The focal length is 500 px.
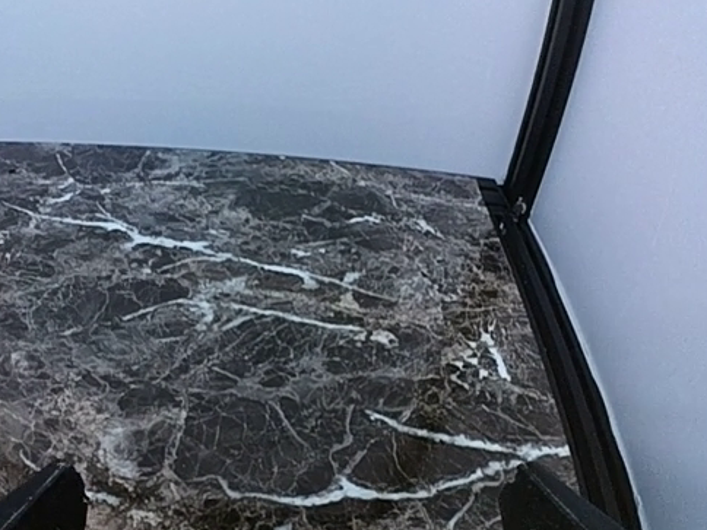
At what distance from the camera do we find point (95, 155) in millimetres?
429

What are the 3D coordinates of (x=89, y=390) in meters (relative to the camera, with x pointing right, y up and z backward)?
(-0.141, -0.070, -0.239)

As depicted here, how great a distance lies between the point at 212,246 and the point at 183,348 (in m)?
0.10

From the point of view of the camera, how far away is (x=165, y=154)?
0.44 metres

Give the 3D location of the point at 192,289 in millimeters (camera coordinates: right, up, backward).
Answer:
(-103, -16, -310)

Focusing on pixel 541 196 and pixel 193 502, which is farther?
pixel 541 196

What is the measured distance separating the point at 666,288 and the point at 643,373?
58 millimetres

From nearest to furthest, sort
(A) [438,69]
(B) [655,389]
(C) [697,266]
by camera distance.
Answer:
(C) [697,266] → (B) [655,389] → (A) [438,69]

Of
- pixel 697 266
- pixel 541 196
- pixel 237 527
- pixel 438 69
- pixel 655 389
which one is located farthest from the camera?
pixel 541 196

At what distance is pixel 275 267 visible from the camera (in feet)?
1.11

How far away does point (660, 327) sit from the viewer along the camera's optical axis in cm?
28.5

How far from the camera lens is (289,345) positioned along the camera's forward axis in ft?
0.94

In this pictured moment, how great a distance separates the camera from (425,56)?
1.441ft

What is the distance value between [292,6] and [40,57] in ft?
0.89

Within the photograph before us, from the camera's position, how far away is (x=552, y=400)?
27.9 cm

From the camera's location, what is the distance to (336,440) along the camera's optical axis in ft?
0.80

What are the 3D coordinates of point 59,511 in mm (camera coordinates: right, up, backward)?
(-56, -49, -77)

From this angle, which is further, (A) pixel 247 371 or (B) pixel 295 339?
(B) pixel 295 339

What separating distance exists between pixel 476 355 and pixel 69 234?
30.2cm

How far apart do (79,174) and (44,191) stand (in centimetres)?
3.8

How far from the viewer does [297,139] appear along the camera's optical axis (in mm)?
485

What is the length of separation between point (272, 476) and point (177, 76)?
0.38 m
